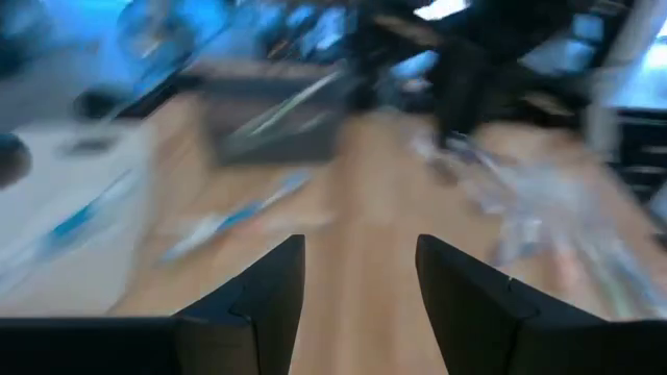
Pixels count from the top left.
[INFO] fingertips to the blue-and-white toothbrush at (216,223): 0.282 m
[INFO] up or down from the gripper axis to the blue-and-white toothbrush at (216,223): down
